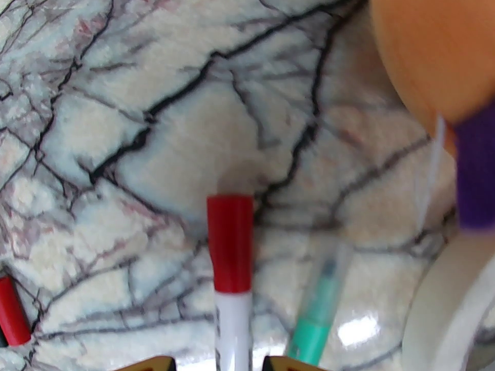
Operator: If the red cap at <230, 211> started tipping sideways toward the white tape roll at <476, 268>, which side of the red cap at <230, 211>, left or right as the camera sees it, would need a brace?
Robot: right
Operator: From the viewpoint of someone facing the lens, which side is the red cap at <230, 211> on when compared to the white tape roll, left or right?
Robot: right
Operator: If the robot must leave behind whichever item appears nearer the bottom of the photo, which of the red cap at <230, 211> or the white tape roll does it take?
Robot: the red cap
